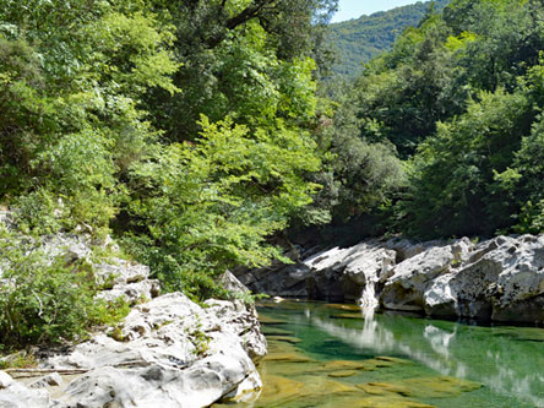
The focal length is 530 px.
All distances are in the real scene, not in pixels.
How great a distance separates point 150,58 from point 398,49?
155 feet

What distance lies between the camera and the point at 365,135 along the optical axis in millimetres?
34354

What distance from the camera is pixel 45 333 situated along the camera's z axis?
6907 millimetres

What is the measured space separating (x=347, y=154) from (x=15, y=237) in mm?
22143

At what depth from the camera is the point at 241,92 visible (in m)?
17.4

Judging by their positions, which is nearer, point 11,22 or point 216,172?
point 11,22

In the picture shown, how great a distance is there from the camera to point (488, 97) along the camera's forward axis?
1047 inches

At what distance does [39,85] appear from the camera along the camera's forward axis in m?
9.49

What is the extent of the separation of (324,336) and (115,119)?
7.00m

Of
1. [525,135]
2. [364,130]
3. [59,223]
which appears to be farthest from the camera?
[364,130]

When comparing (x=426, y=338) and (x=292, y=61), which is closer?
(x=426, y=338)

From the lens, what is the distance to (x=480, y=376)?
344 inches

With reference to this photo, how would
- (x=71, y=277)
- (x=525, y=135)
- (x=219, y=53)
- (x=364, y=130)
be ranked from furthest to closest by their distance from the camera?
1. (x=364, y=130)
2. (x=525, y=135)
3. (x=219, y=53)
4. (x=71, y=277)

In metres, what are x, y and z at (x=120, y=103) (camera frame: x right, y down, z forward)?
(-3.23, -2.16, 11.83)

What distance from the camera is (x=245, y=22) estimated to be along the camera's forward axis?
1927 cm

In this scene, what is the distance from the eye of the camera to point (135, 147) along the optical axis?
1180 cm

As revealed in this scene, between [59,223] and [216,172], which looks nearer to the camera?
[59,223]

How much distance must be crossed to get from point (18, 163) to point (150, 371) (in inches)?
206

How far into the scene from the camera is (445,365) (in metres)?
9.53

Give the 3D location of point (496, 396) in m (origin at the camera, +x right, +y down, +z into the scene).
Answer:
(3.28, 2.81, 7.45)

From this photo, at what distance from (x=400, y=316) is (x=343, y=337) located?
18.6ft

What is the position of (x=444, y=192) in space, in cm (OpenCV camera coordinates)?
(795, -51, 2384)

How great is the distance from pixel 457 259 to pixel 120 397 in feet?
52.1
